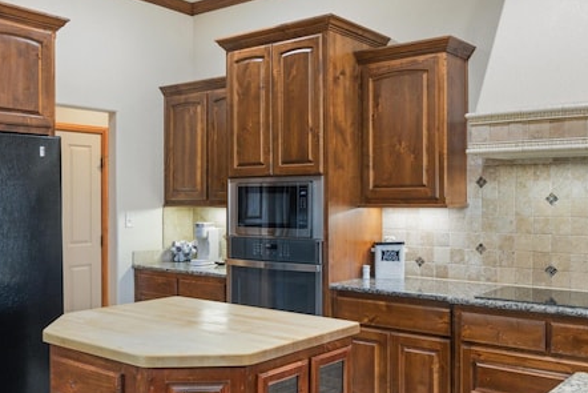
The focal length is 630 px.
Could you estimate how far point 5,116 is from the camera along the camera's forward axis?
3.43 m

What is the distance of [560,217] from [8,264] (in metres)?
3.10

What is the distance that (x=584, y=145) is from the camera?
316 cm

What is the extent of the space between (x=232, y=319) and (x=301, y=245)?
1.36 metres

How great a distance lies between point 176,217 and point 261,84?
181cm

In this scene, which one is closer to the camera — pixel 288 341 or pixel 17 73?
pixel 288 341

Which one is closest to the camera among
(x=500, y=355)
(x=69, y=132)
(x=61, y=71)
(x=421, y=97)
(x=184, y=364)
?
(x=184, y=364)

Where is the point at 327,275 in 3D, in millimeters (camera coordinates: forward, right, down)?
(3839, 205, 478)

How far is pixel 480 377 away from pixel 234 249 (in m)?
1.79

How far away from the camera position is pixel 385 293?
3.63 metres

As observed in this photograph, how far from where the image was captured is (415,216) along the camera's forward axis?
4212 mm

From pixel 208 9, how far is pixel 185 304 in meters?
3.27

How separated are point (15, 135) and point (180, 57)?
7.68ft

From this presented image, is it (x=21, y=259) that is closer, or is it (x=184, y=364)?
(x=184, y=364)

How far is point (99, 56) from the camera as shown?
4.86 metres

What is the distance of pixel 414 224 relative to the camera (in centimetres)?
422

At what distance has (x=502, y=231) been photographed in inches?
153

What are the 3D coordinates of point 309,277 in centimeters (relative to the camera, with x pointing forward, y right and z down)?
(391, 9, 50)

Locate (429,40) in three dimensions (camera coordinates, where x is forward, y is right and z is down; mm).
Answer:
(3778, 798, -921)

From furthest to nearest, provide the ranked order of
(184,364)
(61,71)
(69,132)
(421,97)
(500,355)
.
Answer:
1. (69,132)
2. (61,71)
3. (421,97)
4. (500,355)
5. (184,364)

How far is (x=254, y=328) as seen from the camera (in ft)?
8.03

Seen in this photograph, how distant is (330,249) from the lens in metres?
3.86

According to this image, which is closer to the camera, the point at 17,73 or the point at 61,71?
the point at 17,73
